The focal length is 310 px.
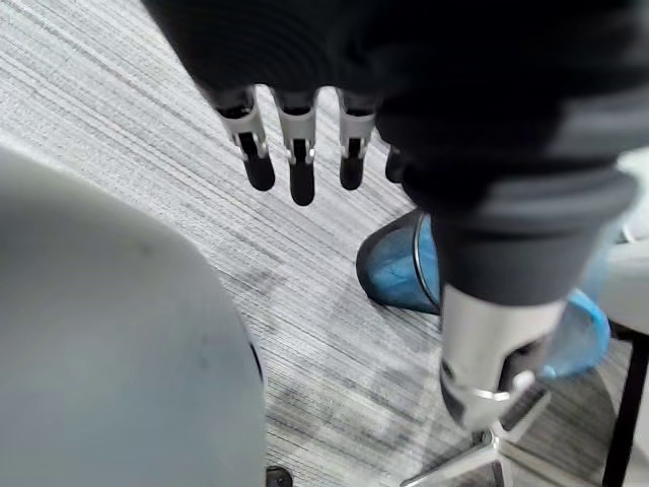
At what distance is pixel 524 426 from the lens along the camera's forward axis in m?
0.70

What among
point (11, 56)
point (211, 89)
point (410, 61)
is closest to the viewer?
point (410, 61)

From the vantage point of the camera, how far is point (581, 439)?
0.81 metres

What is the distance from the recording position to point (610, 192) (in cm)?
4.6

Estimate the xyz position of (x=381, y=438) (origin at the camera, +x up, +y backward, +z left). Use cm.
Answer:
(-37.1, -60.9, -9.4)

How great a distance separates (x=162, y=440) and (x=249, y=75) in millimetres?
125

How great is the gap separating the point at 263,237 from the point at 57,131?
34.7 cm

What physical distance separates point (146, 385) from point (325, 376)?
505 mm

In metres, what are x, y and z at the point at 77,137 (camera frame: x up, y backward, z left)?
(0.178, -0.476, 0.400)

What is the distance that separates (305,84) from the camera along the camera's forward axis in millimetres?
70

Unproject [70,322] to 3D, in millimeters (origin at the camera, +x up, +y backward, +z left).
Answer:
(-23, -100, 87)

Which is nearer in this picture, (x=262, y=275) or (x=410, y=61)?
(x=410, y=61)

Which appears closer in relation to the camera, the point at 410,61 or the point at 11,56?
the point at 410,61

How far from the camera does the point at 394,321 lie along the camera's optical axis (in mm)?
650

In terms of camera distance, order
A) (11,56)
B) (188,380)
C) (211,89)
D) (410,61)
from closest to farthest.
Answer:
(410,61) → (211,89) → (188,380) → (11,56)

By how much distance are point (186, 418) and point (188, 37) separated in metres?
0.13

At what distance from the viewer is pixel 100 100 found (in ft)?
1.62

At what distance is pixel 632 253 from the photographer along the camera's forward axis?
482mm

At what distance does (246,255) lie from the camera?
548mm

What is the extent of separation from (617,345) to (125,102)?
136.5 centimetres

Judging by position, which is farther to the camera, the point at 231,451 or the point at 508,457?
the point at 508,457

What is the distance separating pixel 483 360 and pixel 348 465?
636 millimetres

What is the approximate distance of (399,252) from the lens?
0.49 metres
